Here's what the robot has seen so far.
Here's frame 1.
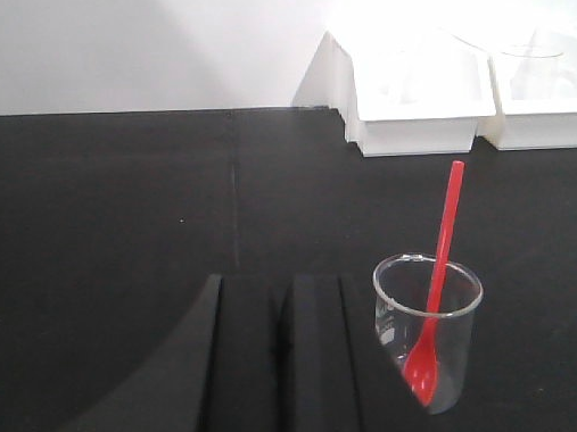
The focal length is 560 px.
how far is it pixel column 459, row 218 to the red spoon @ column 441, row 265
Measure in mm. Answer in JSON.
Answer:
{"result_mm": 212}
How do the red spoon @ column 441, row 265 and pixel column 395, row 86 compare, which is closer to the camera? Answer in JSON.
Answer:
{"result": "red spoon @ column 441, row 265"}
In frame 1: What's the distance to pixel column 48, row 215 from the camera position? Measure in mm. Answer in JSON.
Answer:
{"result_mm": 518}
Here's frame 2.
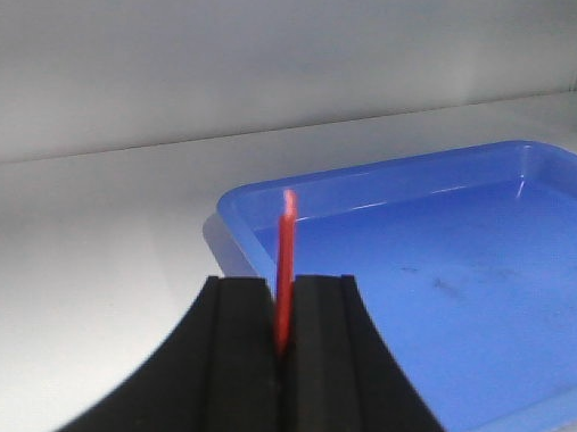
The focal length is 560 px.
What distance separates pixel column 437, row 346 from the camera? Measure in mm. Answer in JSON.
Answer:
{"result_mm": 326}
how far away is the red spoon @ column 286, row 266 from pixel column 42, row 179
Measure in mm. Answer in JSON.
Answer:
{"result_mm": 461}
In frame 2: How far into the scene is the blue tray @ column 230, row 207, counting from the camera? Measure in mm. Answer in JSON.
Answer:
{"result_mm": 404}
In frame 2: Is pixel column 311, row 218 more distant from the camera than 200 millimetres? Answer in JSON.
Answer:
{"result": true}
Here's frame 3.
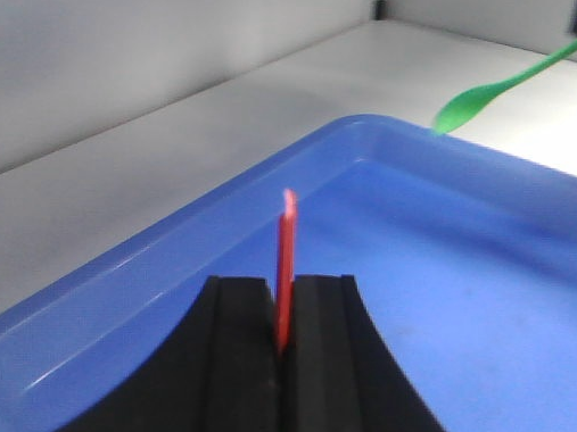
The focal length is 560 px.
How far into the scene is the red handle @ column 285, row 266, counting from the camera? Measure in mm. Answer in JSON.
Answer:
{"result_mm": 105}
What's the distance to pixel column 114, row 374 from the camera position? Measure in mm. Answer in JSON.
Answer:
{"result_mm": 283}
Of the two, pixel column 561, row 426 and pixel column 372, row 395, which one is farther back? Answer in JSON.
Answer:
{"result": "pixel column 561, row 426"}
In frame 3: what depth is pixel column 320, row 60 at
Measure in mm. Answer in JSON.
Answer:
{"result_mm": 628}
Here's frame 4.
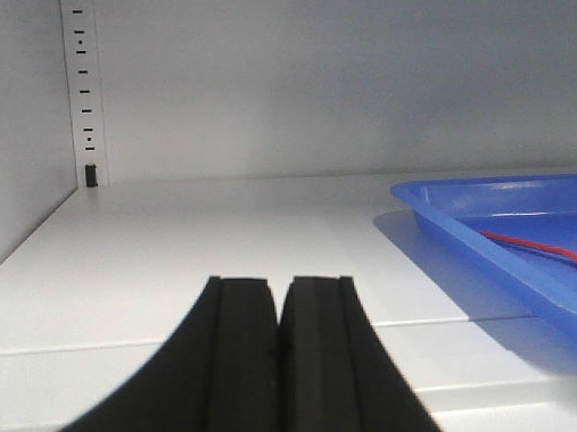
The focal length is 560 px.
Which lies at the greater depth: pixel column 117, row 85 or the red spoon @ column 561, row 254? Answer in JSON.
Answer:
{"result": "pixel column 117, row 85"}
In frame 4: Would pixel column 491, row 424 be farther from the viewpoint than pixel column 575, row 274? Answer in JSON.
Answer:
{"result": false}
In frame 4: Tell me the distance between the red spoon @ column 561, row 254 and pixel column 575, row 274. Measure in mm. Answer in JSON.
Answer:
{"result_mm": 23}
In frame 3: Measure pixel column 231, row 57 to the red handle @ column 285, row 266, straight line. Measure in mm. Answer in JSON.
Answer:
{"result_mm": 501}
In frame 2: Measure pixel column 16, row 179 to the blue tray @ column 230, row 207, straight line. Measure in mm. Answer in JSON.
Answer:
{"result_mm": 233}
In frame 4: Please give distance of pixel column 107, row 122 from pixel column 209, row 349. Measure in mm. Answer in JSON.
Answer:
{"result_mm": 520}
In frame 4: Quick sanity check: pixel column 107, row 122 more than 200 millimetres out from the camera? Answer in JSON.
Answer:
{"result": true}
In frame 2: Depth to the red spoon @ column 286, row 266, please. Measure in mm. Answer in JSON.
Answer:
{"result_mm": 111}
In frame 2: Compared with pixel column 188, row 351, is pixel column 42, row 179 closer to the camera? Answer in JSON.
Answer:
{"result": false}
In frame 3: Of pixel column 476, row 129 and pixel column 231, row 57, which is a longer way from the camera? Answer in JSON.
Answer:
{"result": "pixel column 231, row 57"}
